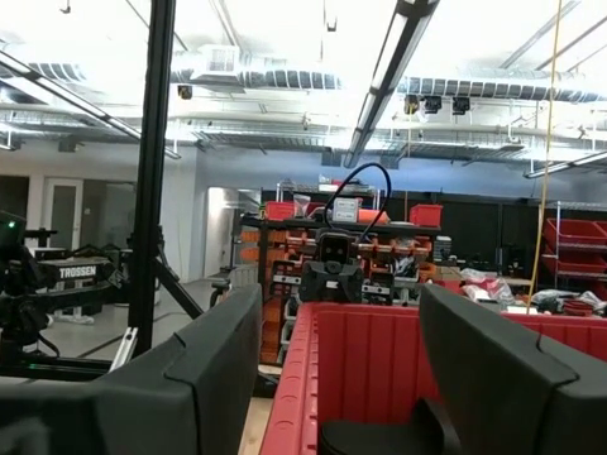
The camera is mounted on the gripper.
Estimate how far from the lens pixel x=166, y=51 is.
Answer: approx. 0.76 m
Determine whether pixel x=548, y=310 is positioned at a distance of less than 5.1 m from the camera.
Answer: yes
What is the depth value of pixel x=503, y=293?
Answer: approx. 2.47 m
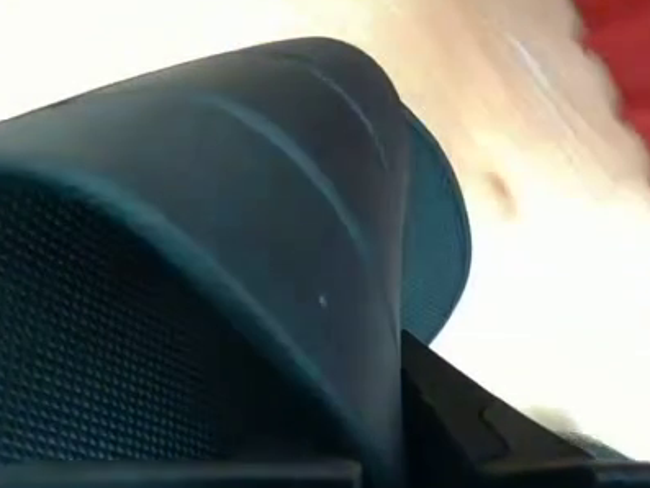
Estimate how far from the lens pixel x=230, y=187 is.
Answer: approx. 0.07 m
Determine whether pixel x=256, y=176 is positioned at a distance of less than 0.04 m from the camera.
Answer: no
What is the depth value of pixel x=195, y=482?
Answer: approx. 0.03 m
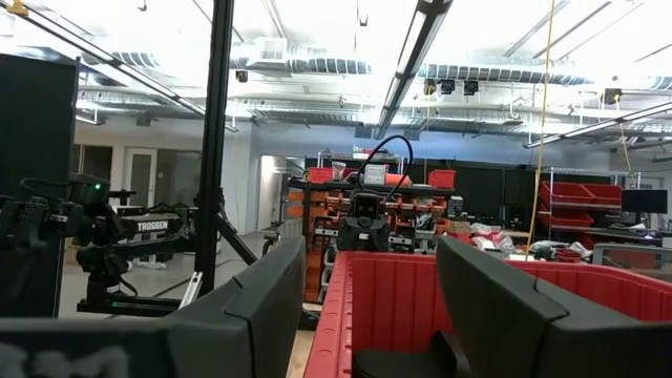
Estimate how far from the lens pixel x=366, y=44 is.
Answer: approx. 4.15 m
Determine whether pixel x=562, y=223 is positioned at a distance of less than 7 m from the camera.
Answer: yes
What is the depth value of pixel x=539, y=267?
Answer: approx. 0.52 m
